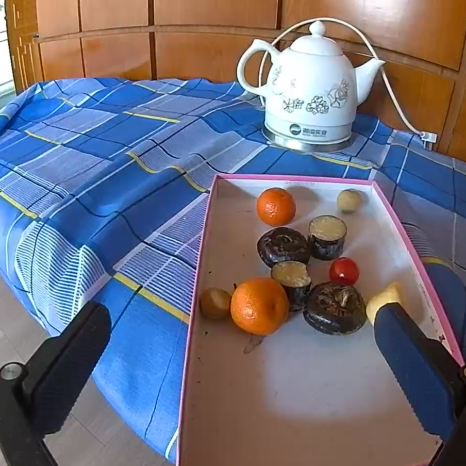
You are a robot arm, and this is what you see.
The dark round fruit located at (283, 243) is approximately 0.043 m in width.
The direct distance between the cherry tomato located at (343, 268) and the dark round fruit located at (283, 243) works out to 0.055 m.
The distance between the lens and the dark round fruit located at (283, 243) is 0.267 m.
